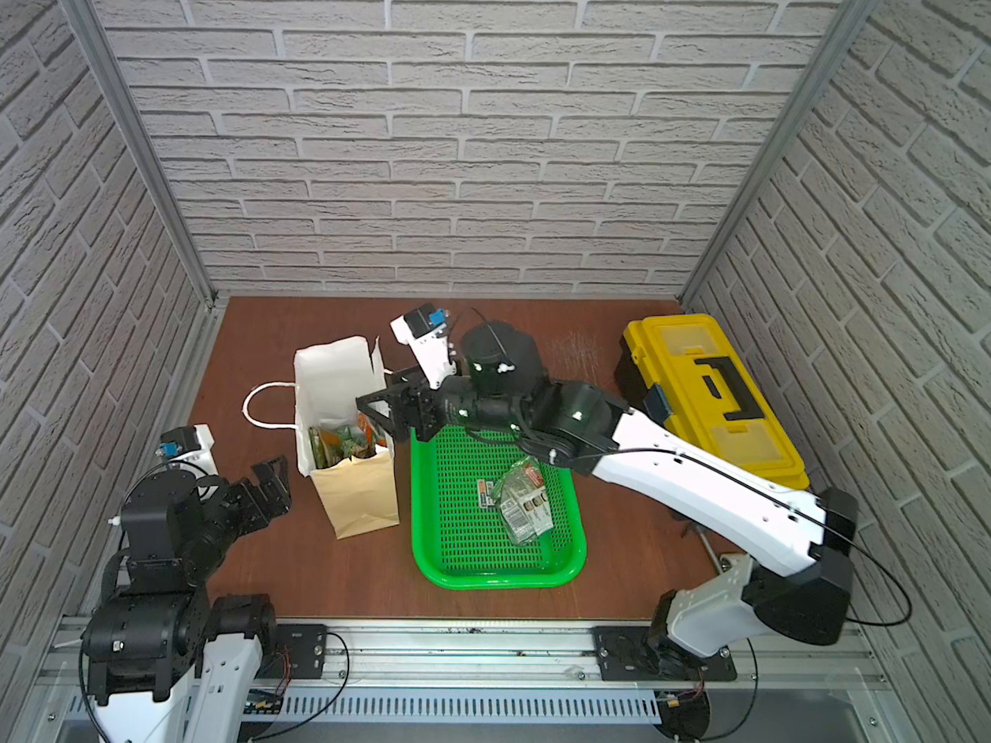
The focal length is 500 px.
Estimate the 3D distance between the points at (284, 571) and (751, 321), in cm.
101.8
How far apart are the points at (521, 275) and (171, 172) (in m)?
0.794
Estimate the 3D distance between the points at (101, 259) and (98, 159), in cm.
16.7
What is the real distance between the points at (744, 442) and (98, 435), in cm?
106.2
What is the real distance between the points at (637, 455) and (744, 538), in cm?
11.2
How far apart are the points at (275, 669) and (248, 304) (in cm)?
78.2
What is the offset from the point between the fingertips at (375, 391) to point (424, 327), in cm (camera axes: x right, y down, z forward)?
6.3, -7.9, -9.1
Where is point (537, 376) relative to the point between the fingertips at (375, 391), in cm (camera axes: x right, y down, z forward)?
17.4, -2.8, -14.6
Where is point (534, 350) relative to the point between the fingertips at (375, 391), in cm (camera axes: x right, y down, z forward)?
16.8, -5.4, -15.9
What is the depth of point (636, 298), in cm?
124.5
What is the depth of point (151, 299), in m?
1.016
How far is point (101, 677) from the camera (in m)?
0.406
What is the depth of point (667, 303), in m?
1.236
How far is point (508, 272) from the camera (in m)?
1.215
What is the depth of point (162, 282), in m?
1.068
